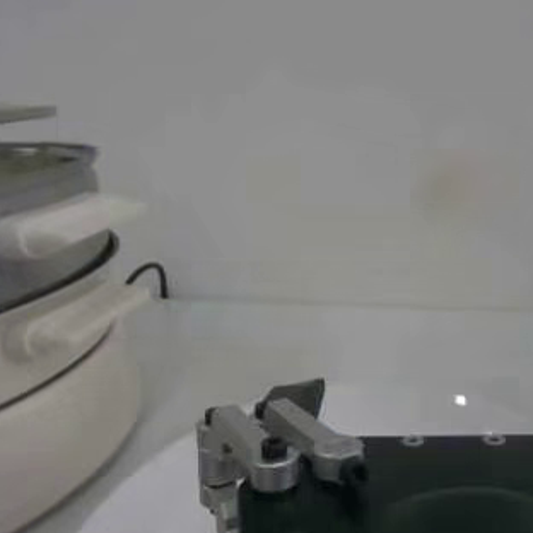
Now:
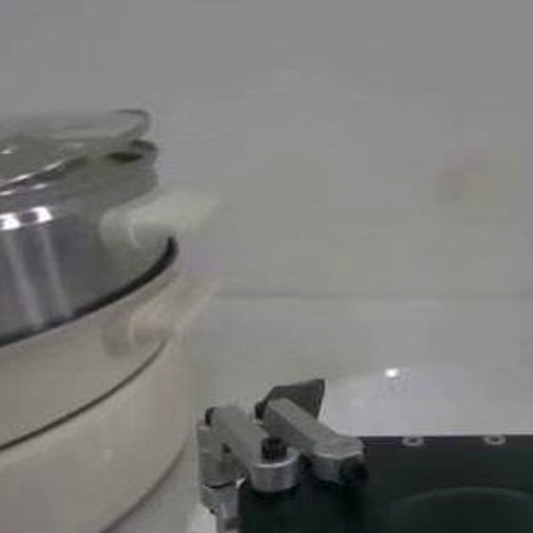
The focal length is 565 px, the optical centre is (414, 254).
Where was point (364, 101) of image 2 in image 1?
[345, 104]
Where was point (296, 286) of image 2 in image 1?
[283, 289]
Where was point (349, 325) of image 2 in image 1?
[325, 332]
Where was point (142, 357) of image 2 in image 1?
[61, 363]
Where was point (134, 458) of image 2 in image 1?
[48, 462]
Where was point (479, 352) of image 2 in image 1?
[448, 368]
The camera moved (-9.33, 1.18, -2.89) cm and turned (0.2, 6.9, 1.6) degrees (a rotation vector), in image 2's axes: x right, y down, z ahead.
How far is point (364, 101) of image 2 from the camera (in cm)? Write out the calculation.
Same point in image 1: (345, 104)
Lens distortion: small
Without the rotation = (345, 104) rotated by (-0.2, -6.9, -1.6) degrees = (270, 106)
Shift in x = 270 - 364 = -94 px
Pixels from centre = 270 - 414 = -144 px
Depth = (focal length × move right - pixels from centre × move ahead) / shift = (565 × (-9.33) - (-144) × (-2.89)) / (-94) = (-5271.45 - 416.16) / (-94) = -5687.61 / (-94) = 60.5 cm
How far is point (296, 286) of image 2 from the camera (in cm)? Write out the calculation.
Same point in image 1: (283, 289)
Lens distortion: small
Without the rotation = (283, 289) rotated by (-0.2, -6.9, -1.6) degrees = (210, 297)
Shift in x = 210 - 296 = -86 px
Pixels from centre = 210 - 414 = -204 px
Depth = (focal length × move right - pixels from centre × move ahead) / shift = (565 × (-9.33) - (-204) × (-2.89)) / (-86) = (-5271.45 - 589.56) / (-86) = -5861.01 / (-86) = 68.2 cm
